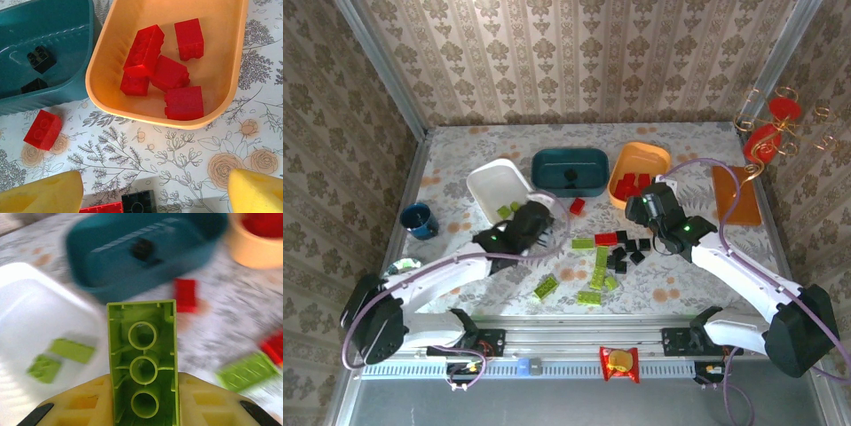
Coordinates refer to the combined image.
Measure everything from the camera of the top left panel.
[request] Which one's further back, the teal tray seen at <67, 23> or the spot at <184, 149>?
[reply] The teal tray seen at <67, 23> is further.
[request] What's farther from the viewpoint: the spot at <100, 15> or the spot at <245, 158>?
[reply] It's the spot at <100, 15>.
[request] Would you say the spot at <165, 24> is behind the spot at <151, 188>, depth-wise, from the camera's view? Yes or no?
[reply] Yes.
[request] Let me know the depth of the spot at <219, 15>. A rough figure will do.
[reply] 29 cm or so.
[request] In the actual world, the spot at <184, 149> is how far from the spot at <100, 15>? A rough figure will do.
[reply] Around 27 cm, point to point.
